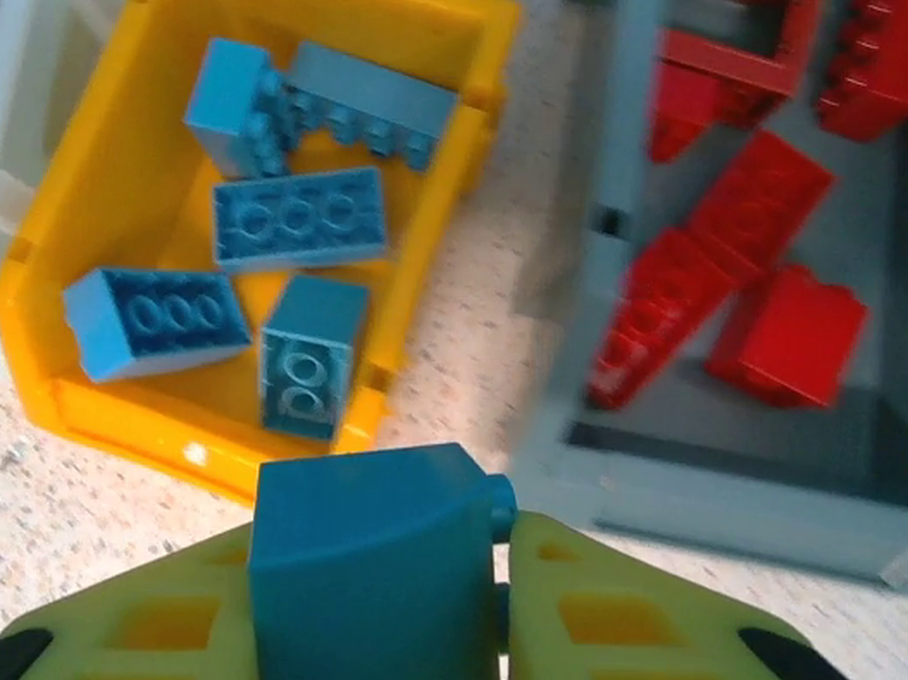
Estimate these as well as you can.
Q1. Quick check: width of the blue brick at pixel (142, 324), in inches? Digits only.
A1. 1.4

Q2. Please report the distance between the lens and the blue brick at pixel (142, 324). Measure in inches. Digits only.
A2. 8.4

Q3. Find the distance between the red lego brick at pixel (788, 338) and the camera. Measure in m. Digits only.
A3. 0.227

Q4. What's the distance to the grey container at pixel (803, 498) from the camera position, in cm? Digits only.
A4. 19.5

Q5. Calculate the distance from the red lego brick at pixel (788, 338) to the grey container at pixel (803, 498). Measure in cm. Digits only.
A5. 5.7

